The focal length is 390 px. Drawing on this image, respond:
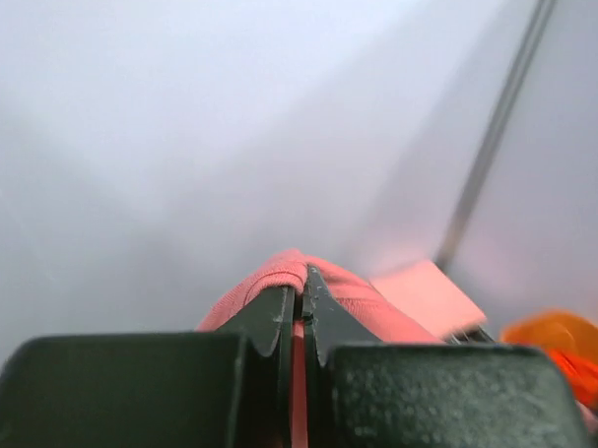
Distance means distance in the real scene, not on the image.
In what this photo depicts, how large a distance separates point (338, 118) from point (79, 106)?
1.389 feet

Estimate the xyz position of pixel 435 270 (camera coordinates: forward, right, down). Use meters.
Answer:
(1.104, 0.397, 0.134)

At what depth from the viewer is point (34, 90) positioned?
19.43 inches

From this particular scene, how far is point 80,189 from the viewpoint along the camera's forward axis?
1.920 ft

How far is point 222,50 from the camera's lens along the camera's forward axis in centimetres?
56.6

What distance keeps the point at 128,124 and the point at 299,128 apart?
285 millimetres

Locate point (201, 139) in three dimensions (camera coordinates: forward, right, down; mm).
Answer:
(626, -158, -137)

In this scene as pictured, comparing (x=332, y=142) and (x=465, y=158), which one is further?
(x=465, y=158)

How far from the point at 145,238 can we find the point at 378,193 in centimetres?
50.6

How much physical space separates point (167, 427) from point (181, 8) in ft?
1.930

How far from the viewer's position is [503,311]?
0.990 m

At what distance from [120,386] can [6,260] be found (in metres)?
0.715

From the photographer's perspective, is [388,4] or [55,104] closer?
[55,104]

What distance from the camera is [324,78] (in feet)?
2.177

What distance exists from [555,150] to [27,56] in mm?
956

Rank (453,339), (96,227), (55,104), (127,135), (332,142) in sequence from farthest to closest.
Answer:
(453,339) → (332,142) → (96,227) → (127,135) → (55,104)

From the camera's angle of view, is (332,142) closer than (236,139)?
No

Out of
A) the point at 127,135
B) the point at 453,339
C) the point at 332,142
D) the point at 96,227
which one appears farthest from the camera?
the point at 453,339

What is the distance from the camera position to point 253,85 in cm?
61.5

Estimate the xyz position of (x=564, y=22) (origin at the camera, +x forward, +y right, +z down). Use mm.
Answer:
(771, 545, -414)

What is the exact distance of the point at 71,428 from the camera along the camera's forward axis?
0.096 ft

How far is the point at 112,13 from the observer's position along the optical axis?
1.592 ft

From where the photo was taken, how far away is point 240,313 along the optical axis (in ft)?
0.315
